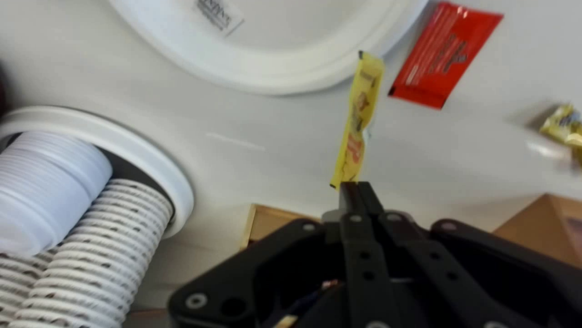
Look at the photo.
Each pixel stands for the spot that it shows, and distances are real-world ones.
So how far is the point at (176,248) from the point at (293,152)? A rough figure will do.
295mm

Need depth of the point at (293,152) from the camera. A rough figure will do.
351mm

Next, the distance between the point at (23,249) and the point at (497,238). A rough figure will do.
386mm

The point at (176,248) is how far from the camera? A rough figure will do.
528mm

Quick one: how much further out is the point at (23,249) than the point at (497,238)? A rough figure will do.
201mm

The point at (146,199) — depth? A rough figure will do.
382mm

